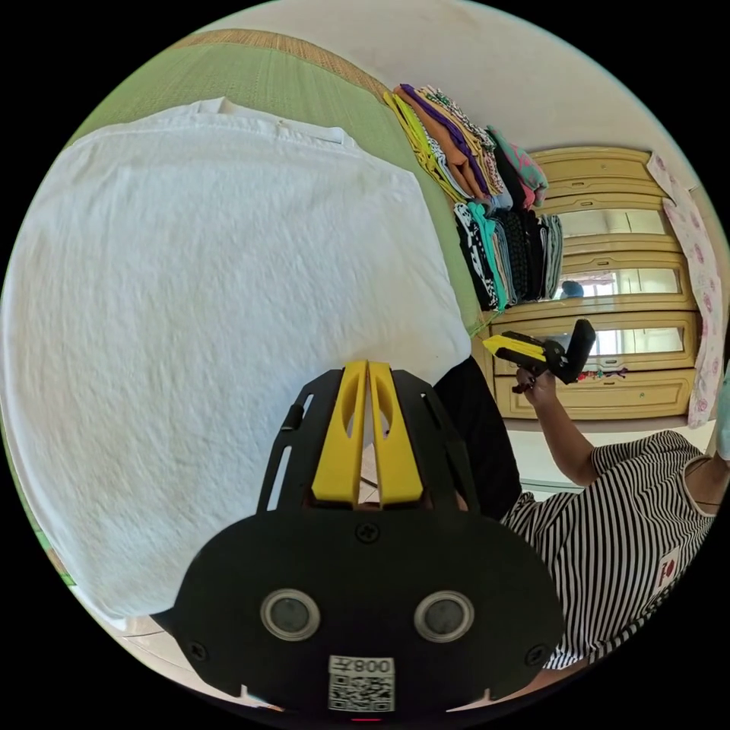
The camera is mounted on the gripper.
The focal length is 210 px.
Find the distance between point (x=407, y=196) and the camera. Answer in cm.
33.5 cm.
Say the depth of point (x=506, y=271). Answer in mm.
879 mm.
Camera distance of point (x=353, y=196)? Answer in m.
0.238 m.
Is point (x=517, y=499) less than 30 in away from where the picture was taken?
Yes.
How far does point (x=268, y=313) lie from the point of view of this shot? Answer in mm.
161 mm.
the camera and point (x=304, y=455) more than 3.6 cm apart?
Yes.
